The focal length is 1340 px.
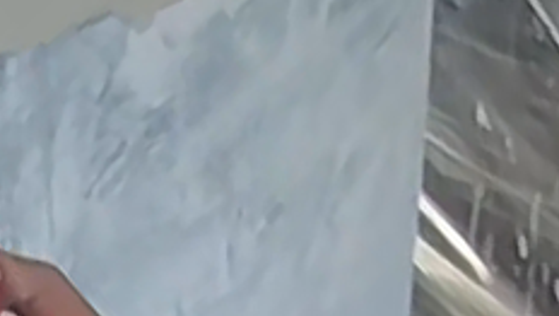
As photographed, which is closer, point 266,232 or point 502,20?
point 266,232

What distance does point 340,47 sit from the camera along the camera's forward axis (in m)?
0.69

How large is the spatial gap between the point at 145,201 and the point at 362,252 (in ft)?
0.81

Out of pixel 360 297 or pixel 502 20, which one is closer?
pixel 360 297

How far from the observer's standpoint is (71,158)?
0.52 metres

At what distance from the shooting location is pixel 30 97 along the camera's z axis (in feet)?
1.58

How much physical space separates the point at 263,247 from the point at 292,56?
97mm

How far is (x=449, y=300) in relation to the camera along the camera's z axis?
3.955 ft

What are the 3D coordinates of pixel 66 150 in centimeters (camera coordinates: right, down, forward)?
(-8.2, -0.3, 51.2)

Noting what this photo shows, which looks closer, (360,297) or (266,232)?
(266,232)

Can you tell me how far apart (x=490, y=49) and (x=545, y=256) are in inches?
8.17

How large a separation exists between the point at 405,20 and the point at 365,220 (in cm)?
11.8

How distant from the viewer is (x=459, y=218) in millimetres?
1118

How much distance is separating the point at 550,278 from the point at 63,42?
70.1cm

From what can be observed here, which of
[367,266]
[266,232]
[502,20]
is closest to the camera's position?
[266,232]

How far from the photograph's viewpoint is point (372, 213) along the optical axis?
31.06 inches

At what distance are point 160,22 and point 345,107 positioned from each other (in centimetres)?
19.9

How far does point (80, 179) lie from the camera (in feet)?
1.72

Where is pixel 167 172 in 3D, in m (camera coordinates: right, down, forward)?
(-0.048, 0.006, 0.581)

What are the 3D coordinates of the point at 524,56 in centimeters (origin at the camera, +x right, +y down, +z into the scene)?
(16.9, -7.0, 96.2)

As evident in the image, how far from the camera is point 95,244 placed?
547 mm

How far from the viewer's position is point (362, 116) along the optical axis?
29.31 inches

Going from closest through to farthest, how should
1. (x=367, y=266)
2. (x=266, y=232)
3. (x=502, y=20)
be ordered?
1. (x=266, y=232)
2. (x=367, y=266)
3. (x=502, y=20)
